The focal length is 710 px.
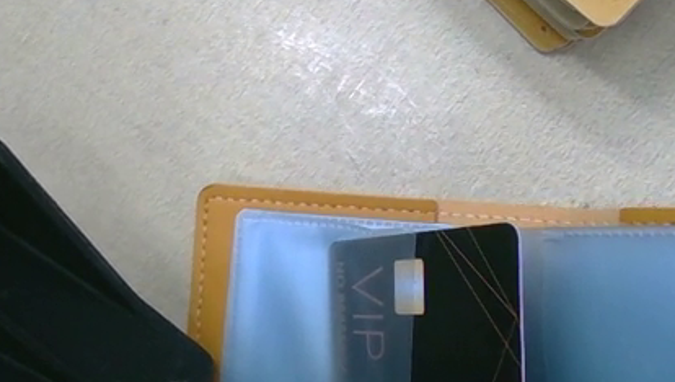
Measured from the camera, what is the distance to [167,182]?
186mm

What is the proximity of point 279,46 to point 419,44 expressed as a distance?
1.39 inches

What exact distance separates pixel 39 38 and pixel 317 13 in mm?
83

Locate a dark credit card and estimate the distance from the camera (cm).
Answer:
(455,368), 12.4 cm

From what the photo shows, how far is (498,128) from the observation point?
0.161 m

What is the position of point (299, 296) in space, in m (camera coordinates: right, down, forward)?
(-0.009, 0.025, 0.163)

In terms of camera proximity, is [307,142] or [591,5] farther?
[307,142]

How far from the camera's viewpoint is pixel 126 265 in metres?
0.187

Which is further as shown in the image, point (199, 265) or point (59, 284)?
point (199, 265)

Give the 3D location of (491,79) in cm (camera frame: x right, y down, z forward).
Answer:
(3.5, -2.5, 16.3)

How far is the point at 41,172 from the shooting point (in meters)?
0.199

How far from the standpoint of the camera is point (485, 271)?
0.123 meters

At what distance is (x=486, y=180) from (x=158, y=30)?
3.75 inches

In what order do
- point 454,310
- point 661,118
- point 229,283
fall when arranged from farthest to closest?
point 229,283 → point 661,118 → point 454,310

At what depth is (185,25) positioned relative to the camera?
19.0 centimetres

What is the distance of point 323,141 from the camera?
0.570 feet

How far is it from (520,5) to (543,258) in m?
0.057

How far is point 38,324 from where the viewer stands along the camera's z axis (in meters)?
0.129
